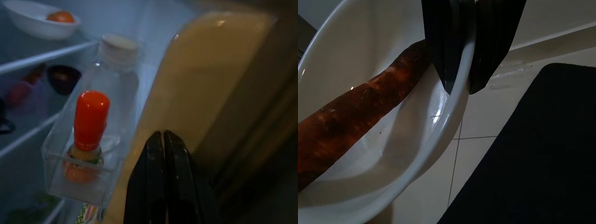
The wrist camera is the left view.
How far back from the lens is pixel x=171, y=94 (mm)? about 97 millimeters
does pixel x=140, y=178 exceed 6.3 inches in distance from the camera no
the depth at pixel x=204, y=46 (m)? about 0.086 meters
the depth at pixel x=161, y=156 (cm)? about 8.2 centimeters
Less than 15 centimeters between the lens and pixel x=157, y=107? yes
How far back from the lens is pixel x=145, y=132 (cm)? about 10.8 centimeters
